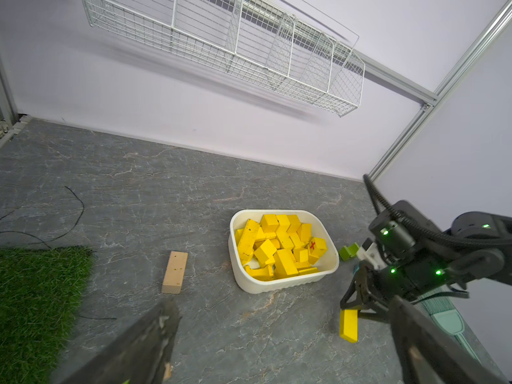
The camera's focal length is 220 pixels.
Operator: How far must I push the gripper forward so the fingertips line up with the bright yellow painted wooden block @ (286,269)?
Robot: 278 mm forward.
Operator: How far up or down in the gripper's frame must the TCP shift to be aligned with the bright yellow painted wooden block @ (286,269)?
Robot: 259 mm down.
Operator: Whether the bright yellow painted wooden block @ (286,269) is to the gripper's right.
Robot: yes
